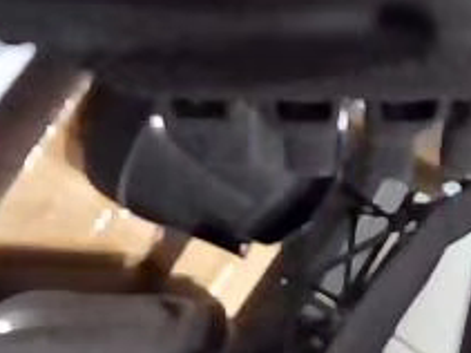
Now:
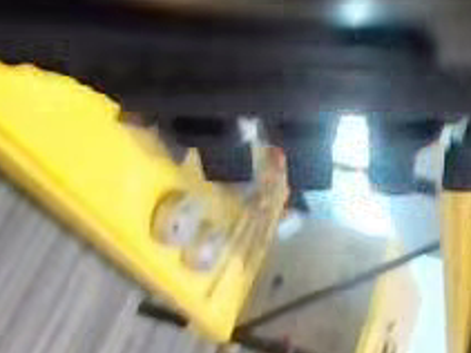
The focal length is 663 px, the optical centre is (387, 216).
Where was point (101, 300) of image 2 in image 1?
hidden
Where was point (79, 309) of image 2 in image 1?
hidden
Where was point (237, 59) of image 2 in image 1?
on the gripper
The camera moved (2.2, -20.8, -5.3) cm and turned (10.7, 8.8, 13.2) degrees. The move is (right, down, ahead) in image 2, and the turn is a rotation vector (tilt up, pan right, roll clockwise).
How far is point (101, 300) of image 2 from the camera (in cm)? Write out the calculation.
Same point in image 1: hidden, so can't triangulate
Depth by eye ≈ 137.3 cm
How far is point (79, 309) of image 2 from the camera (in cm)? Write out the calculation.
Same point in image 1: hidden, so can't triangulate
Depth by eye ≈ 131.1 cm
